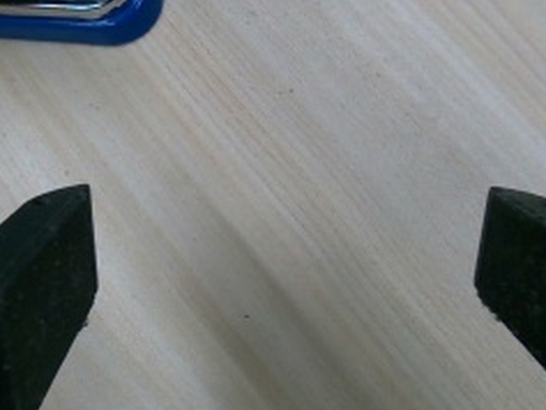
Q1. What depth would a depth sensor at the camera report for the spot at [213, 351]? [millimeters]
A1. 139mm

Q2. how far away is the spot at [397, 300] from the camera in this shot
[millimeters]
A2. 141mm

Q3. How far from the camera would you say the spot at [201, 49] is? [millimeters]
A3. 150mm

